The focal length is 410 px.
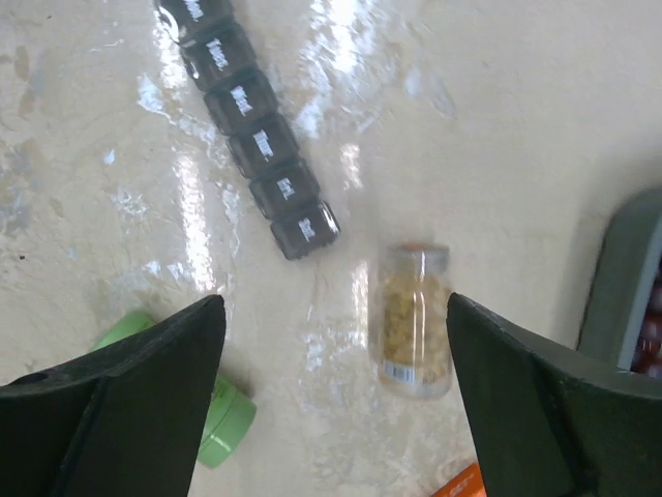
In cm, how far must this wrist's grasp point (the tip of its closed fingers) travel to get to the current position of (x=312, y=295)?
14.0

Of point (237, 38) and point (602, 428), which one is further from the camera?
point (237, 38)

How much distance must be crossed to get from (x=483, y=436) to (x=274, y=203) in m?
0.180

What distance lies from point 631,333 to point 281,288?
8.70 inches

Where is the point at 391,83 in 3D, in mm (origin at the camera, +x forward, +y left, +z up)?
(265, -34, 112)

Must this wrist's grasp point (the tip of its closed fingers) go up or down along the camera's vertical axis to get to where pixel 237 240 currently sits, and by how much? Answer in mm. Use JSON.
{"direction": "up", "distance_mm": 28}

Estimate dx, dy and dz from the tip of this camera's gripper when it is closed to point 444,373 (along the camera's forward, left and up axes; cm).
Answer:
(10.4, -6.7, -5.6)

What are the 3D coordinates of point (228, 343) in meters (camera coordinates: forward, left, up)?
(0.291, 0.080, -0.063)

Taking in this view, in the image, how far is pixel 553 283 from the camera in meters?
0.298

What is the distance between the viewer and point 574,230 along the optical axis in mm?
292

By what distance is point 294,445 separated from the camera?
1.016ft

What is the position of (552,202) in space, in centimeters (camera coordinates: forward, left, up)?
(28.7, -15.2, 3.7)

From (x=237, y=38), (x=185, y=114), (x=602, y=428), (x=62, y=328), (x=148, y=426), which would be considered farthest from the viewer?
(x=62, y=328)

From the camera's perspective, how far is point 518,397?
92mm

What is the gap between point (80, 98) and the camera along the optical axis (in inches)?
10.01

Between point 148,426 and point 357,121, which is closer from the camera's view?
point 148,426

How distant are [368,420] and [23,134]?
0.307m

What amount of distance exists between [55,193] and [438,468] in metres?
0.343

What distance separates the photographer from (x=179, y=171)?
26.6 centimetres

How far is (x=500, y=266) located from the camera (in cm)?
29.3

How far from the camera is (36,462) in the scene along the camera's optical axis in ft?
0.195

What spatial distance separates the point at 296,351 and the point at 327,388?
38 mm

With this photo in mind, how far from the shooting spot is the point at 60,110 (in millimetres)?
255

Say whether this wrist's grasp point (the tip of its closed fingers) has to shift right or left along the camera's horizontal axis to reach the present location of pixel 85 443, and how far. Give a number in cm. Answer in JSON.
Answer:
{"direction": "left", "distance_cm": 4.1}

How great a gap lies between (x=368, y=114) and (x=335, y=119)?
0.022 m

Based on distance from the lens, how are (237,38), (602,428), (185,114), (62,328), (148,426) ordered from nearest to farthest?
(602,428) < (148,426) < (237,38) < (185,114) < (62,328)

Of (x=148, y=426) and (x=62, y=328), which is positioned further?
(x=62, y=328)
